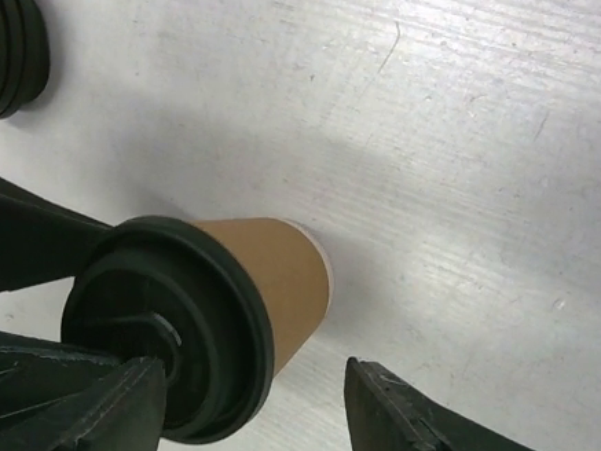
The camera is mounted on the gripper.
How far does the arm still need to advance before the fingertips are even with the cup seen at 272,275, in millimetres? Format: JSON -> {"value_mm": 49}
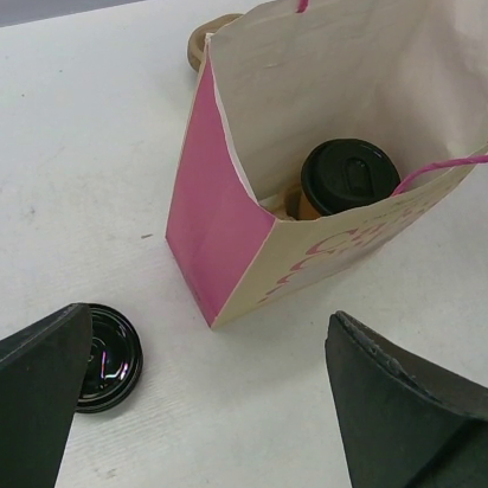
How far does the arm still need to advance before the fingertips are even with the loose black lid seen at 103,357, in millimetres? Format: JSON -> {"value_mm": 110}
